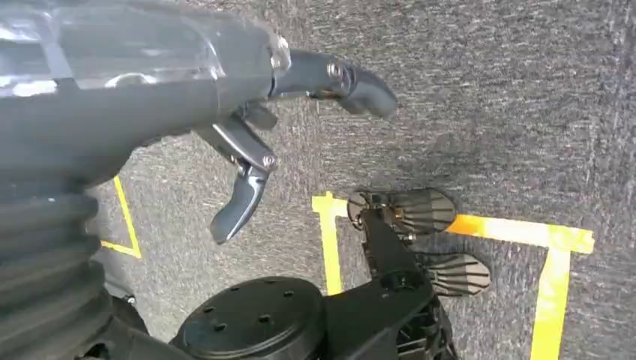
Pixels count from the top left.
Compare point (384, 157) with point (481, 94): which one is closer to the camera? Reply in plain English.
In this photo, of point (384, 157) and point (481, 94), the one closer to the camera is point (481, 94).
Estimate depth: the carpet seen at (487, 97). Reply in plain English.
The carpet seen at (487, 97) appears at a camera distance of 47.4 cm.
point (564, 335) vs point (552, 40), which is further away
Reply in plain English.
Of point (564, 335) and point (552, 40), the one with the larger depth is point (564, 335).
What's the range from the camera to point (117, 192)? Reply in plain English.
From the viewpoint of this photo, point (117, 192) is 101.4 cm away.
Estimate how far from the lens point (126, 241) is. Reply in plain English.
The estimated depth of point (126, 241) from the camera is 105.6 cm.
